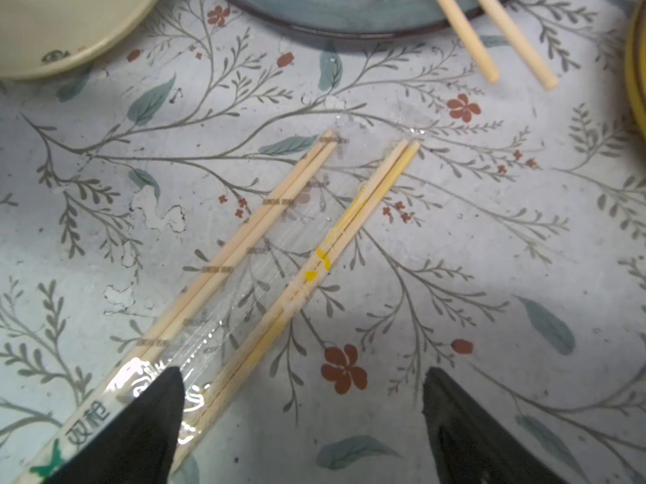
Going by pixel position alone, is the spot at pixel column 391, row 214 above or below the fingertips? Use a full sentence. In the shot, the spot at pixel column 391, row 214 is above the fingertips.
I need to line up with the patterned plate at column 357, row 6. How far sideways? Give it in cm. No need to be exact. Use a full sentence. The lateral shift required before the jaws line up with the patterned plate at column 357, row 6 is 2cm right.
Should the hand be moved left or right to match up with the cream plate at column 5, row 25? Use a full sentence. Relative to the gripper, the cream plate at column 5, row 25 is on the left.
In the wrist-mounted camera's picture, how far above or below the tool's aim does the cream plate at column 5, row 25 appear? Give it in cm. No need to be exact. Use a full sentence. Relative to where the jaws point in the wrist view, the cream plate at column 5, row 25 is 11cm up.
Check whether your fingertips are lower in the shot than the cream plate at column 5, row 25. Yes.
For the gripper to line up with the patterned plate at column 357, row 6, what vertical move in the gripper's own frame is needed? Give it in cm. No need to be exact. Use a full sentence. In the tool frame, the up-or-down offset from the tool line to the patterned plate at column 357, row 6 is 11cm up.
